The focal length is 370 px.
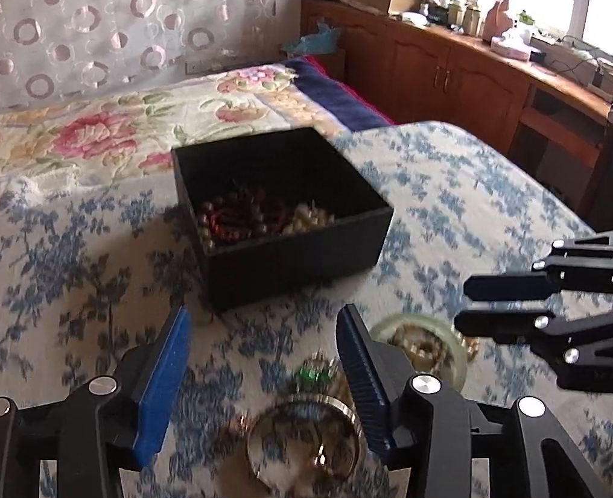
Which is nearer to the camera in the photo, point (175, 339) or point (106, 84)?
point (175, 339)

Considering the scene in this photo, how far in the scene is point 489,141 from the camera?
132.1 centimetres

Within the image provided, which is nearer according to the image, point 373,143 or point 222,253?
point 222,253

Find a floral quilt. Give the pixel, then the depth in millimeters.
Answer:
[97,131], 963 millimeters

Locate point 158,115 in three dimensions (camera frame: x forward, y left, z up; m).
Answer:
(1.058, 0.466, 0.423)

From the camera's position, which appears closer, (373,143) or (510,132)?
(373,143)

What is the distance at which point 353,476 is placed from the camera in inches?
6.75

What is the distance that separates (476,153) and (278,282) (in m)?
0.347

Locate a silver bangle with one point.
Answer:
(302,439)

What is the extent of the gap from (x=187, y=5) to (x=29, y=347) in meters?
2.032

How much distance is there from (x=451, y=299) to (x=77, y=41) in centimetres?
203.2

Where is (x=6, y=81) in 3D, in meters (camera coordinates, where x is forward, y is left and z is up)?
(1.301, 1.538, 0.854)

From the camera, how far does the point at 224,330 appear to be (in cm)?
23.0

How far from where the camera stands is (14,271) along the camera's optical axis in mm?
235

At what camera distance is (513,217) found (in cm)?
34.8

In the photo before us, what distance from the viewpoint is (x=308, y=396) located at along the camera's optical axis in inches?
7.71

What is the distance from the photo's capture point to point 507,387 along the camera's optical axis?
0.700 feet

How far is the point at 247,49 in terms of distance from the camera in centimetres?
193.3

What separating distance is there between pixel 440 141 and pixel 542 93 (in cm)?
101.6

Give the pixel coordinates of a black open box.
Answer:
(296, 228)
